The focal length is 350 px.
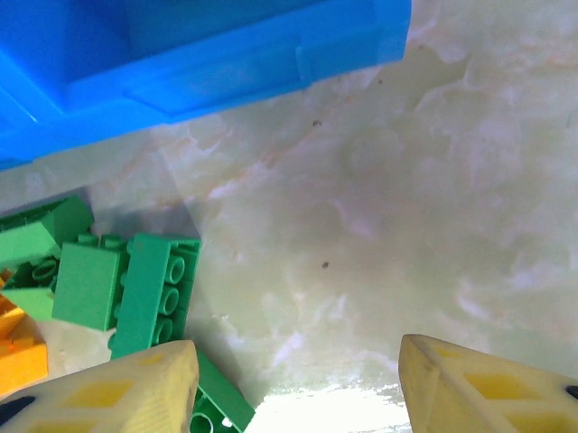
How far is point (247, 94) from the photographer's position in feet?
0.518

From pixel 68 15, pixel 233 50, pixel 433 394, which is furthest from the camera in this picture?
pixel 68 15

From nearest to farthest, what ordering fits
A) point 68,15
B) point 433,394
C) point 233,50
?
point 433,394 → point 233,50 → point 68,15

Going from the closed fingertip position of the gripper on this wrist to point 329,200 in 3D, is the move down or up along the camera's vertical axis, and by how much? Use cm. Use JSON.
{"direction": "up", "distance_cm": 4.5}

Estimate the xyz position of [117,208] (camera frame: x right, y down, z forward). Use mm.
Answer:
(-101, -5, 203)

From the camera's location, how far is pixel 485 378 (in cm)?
7.0

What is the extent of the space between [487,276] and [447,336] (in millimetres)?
34

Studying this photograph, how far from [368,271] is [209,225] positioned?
0.087 metres

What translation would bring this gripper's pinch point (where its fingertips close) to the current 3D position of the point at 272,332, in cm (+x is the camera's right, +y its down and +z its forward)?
(-1.2, 2.3, 8.8)

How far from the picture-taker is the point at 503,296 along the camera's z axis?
15.9 centimetres

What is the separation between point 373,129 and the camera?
17.4 centimetres

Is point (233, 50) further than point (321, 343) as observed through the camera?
No

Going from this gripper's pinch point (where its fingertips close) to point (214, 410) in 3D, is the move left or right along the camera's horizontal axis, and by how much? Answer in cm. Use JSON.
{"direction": "left", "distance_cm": 3.9}

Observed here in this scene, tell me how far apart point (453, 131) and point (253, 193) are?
4.06 inches

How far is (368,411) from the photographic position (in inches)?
6.65

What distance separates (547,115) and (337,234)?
0.110 m

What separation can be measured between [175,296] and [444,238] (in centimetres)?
13.6

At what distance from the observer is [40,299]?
0.179 meters

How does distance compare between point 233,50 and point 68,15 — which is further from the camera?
point 68,15

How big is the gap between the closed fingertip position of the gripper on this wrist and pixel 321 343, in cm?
8.7

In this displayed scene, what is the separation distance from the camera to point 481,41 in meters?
0.165

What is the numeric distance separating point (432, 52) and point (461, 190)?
6.9cm

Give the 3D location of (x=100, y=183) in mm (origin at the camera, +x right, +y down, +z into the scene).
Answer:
(-112, -20, 206)

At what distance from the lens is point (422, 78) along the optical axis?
170 millimetres

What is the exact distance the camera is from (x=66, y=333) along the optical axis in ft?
0.678

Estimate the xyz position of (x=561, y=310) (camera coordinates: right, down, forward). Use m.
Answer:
(0.119, 0.041, 0.154)
